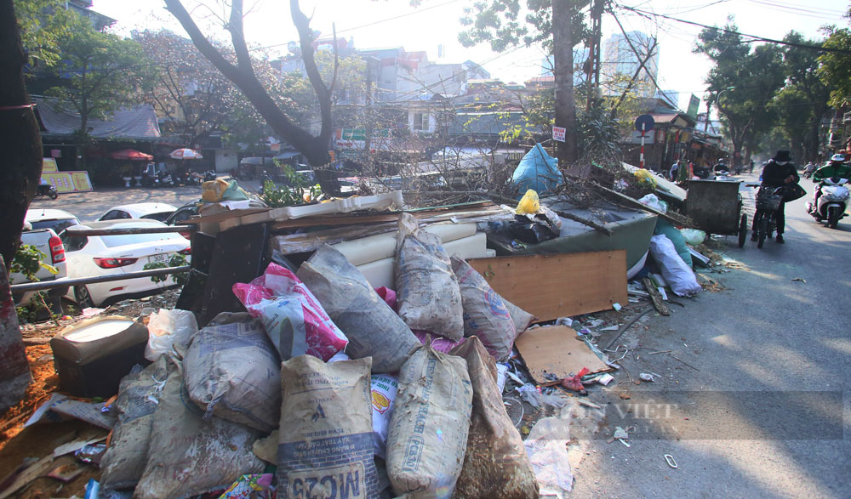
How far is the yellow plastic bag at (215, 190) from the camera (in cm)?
343.6
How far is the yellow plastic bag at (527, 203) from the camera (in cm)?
452.3
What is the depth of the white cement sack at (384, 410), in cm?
208.8
